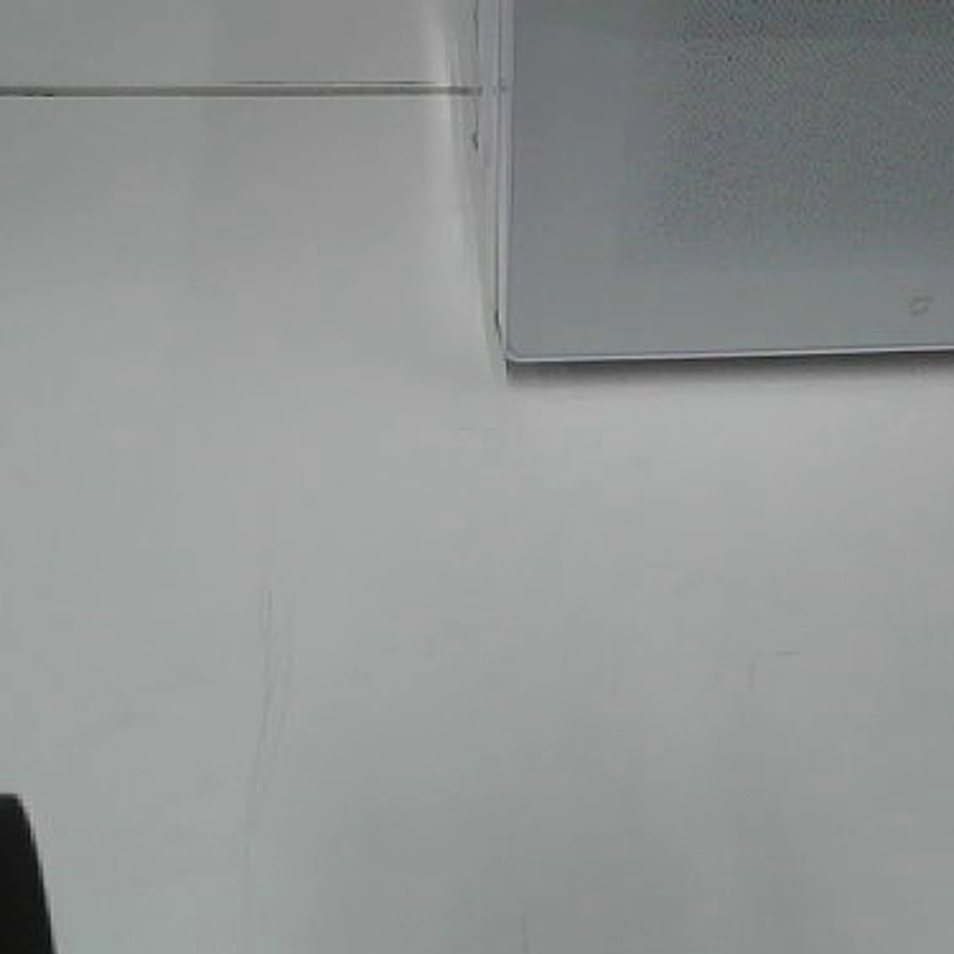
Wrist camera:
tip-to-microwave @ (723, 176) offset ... right: 6.9cm, up: 3.7cm, forward: 39.6cm
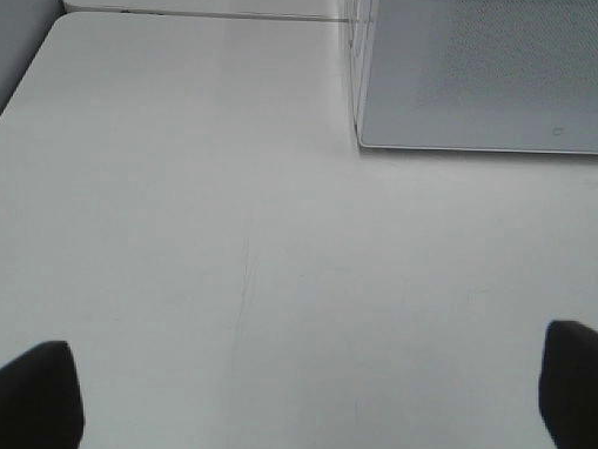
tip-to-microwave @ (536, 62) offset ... right: 18.7cm, up: 3.1cm, forward: 38.8cm
